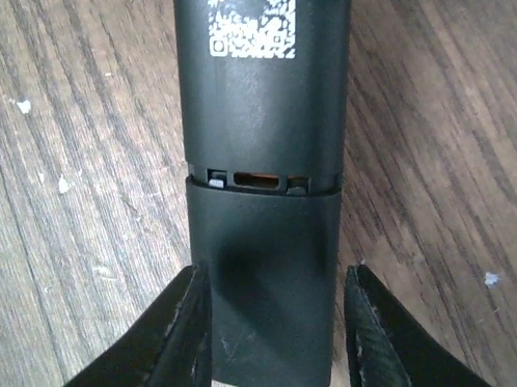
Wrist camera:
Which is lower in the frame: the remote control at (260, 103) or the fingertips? The fingertips.
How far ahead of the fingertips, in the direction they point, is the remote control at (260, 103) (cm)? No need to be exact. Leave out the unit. 1
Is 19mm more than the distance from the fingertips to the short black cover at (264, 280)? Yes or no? Yes.
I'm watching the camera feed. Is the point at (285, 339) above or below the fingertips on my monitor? Below.
